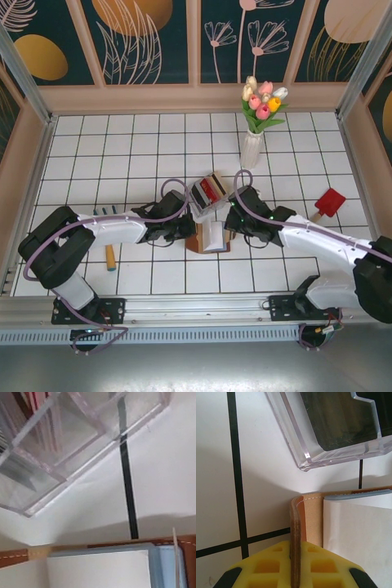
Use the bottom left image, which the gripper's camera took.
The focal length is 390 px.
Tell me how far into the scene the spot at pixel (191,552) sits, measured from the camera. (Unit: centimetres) 14.3 cm
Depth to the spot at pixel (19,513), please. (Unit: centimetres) 20.4 cm
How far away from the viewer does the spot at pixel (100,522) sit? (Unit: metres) 0.183 m
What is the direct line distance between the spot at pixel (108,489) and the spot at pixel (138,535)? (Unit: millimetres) 26 mm
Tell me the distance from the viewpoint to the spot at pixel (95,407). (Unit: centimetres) 14.4 cm
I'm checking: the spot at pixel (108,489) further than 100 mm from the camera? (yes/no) yes
